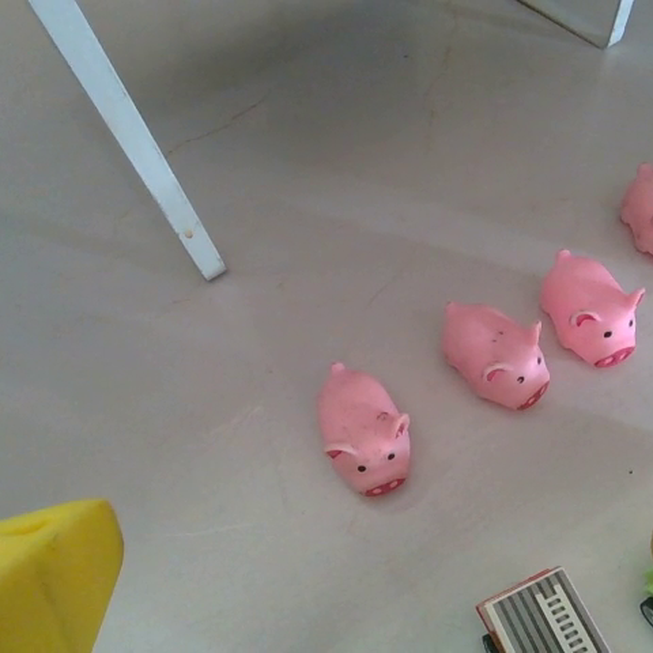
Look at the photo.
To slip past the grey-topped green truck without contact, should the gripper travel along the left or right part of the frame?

left

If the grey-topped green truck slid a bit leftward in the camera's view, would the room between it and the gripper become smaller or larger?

smaller

